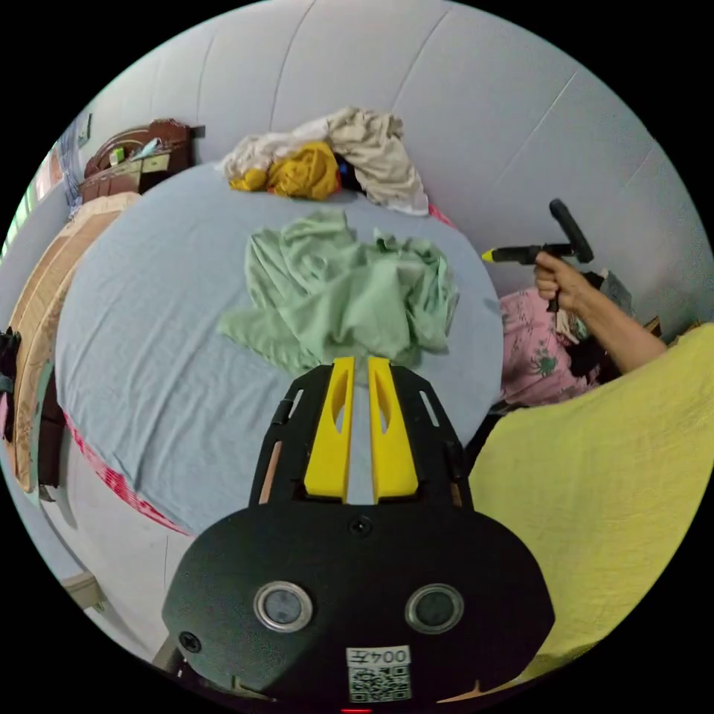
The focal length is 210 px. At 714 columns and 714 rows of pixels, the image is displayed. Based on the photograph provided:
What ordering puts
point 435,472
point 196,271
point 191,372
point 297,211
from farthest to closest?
point 297,211
point 196,271
point 191,372
point 435,472

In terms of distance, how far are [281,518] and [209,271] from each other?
427mm

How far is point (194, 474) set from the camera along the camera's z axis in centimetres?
19.6

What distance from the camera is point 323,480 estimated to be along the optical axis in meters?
0.063

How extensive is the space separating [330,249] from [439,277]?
0.815 feet

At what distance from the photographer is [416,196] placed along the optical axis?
566 mm

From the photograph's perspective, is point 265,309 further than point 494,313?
No

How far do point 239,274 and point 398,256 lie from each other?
1.040ft

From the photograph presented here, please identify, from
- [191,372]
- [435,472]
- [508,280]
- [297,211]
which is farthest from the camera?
[508,280]

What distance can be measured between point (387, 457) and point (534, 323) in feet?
3.828

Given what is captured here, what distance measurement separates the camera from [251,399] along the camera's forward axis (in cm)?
25.6

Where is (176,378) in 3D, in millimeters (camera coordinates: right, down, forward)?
(-260, 22, 230)

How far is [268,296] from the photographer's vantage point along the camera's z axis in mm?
325

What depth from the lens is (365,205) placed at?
0.543m

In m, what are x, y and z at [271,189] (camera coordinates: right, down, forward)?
(-0.256, -0.503, 0.452)

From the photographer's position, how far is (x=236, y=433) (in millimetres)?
234

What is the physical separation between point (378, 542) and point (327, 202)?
2.253 feet

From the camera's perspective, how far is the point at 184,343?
9.93 inches

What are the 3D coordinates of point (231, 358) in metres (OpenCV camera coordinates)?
(-0.183, -0.007, 0.269)

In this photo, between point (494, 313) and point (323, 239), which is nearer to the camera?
point (323, 239)

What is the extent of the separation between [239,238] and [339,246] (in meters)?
0.221

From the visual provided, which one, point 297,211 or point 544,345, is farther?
point 544,345

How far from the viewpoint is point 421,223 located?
589mm
